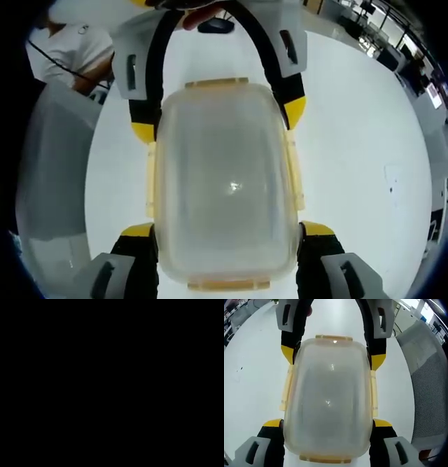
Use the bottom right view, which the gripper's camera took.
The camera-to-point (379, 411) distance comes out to 16.1 centimeters.
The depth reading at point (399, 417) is 15.8 centimeters.
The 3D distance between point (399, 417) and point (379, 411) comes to 6.8 centimeters.
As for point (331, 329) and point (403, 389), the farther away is point (331, 329).
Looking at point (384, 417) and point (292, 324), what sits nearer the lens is point (292, 324).
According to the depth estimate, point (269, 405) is 14.6 centimeters from the camera.
